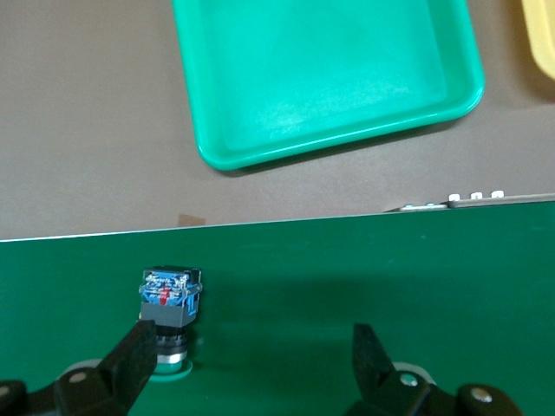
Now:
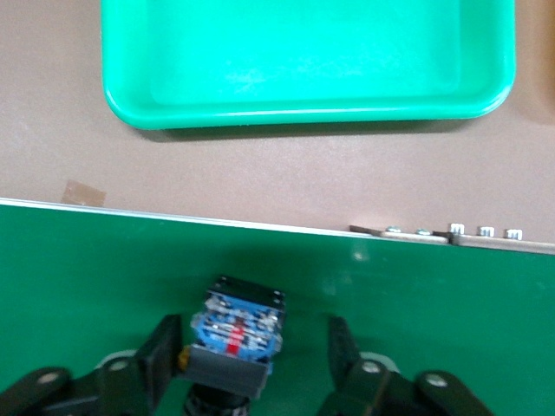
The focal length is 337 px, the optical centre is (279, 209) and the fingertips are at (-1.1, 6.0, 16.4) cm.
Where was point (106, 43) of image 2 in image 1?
[194, 118]
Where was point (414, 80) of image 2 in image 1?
[411, 97]
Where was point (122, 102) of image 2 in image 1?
[210, 154]
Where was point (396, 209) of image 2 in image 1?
[416, 194]
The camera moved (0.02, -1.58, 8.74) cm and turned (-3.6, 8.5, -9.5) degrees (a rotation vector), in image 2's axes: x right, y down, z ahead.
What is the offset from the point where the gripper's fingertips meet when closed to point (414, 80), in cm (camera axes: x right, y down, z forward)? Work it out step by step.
Same point in image 1: (411, 97)
Lens distortion: small
Without the rotation = (411, 97) rotated by (3.6, -8.5, 9.5) degrees = (376, 98)
Disparity in x = 376 - 414 = -38 px
Pixels from centre = 376 - 279 = 97 px
Depth = (focal length * move right - pixels from centre * move ahead) / disparity = (337 * 0.02 - 97 * 8.74) / (-38) = (6.74 - 847.78) / (-38) = -841.04 / (-38) = 22.1 cm
Right of the camera ~ 9.0 cm
Down from the camera ~ -8.6 cm
Offset = (right, down, depth) - fingertips = (9.0, -8.6, 22.1) - (-1.1, 6.0, 16.4) = (10.1, -14.6, 5.7) cm
Is that point where the fingertips would close? no
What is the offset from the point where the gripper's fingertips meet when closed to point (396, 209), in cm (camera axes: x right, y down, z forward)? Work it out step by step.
Same point in image 1: (416, 194)
Lens distortion: small
Without the rotation = (416, 194) rotated by (3.6, -8.5, 9.5) degrees = (363, 192)
Disparity in x = 363 - 396 = -33 px
Pixels from centre = 363 - 279 = 84 px
Depth = (focal length * move right - pixels from centre * move ahead) / disparity = (337 * 0.02 - 84 * 8.74) / (-33) = (6.74 - 734.16) / (-33) = -727.42 / (-33) = 22.0 cm
Right of the camera = (x - centre x) * depth / focal length = (396 - 279) * 22.0 / 337 = 7.6 cm
Down from the camera = (y - centre y) * depth / focal length = (209 - 209) * 22.0 / 337 = 0.0 cm
Offset = (right, down, depth) - fingertips = (7.6, 0.0, 22.0) - (-1.1, 6.0, 16.4) = (8.7, -6.0, 5.6) cm
Is that point where the fingertips would close? no
